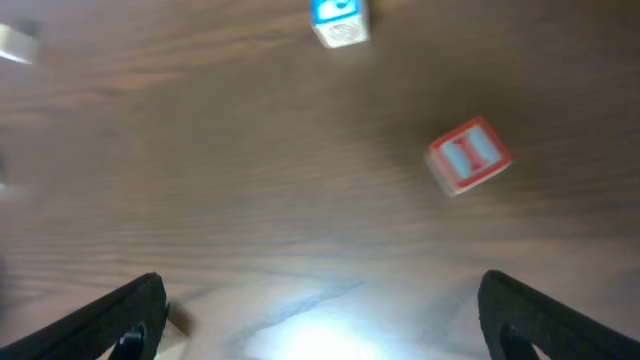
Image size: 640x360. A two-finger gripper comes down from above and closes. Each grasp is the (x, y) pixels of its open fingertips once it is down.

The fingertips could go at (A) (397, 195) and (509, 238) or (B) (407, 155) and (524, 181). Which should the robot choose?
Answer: B

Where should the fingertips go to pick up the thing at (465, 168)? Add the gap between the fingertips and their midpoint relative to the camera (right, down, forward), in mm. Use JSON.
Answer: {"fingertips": [[422, 186], [509, 135]], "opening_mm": 56, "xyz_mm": [87, -10, 191]}

